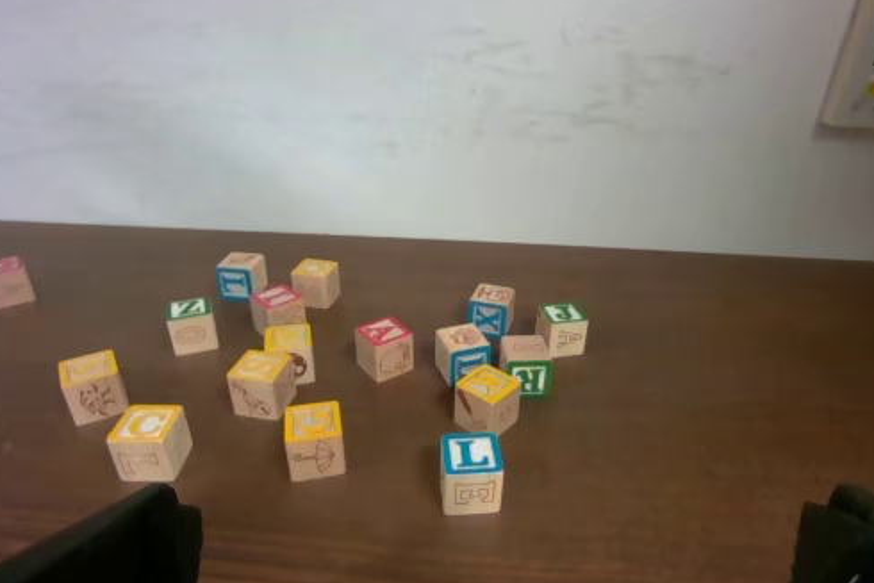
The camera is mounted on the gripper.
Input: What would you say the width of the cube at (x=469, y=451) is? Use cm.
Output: About 3.2 centimetres across.
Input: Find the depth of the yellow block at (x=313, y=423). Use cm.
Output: Estimated at 32.4 centimetres.
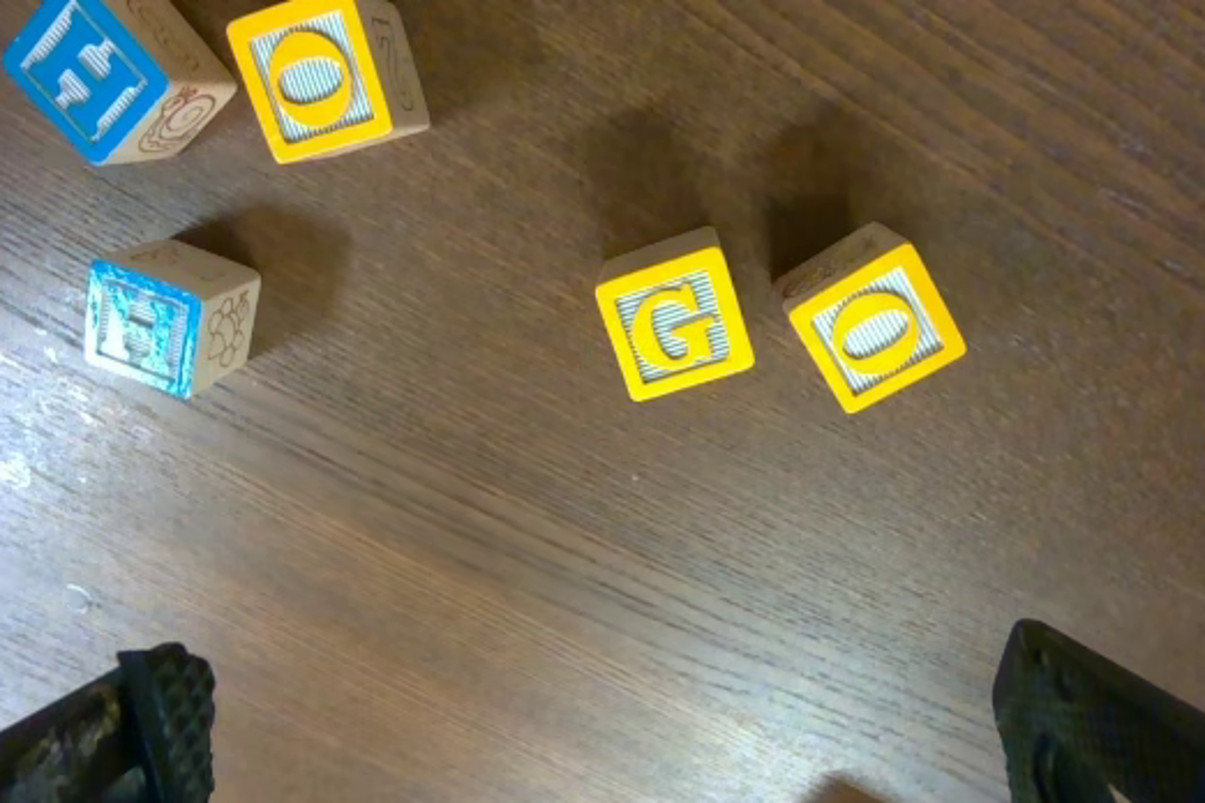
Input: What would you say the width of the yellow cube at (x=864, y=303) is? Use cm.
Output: About 3.0 centimetres across.
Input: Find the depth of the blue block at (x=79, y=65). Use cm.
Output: Estimated at 16.7 centimetres.
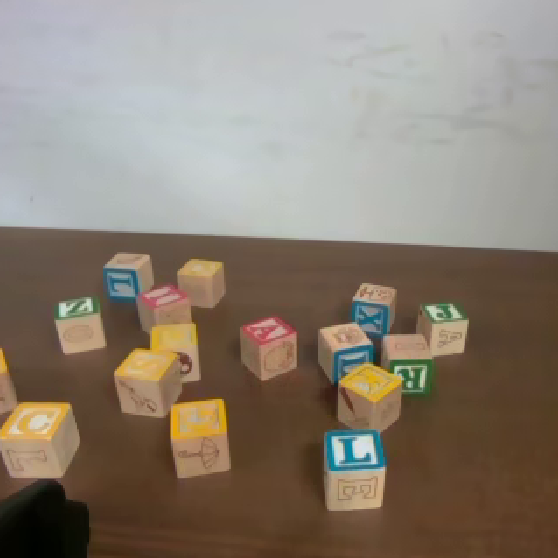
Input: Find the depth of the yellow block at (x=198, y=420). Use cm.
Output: Estimated at 32.4 centimetres.
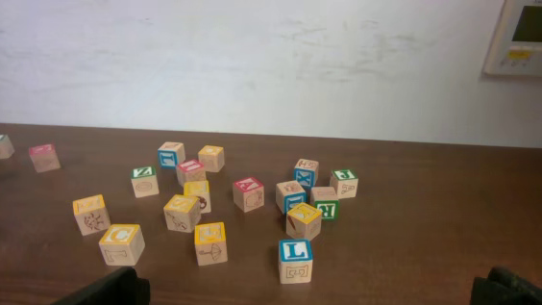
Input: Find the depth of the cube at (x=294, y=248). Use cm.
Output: Estimated at 31.0 centimetres.
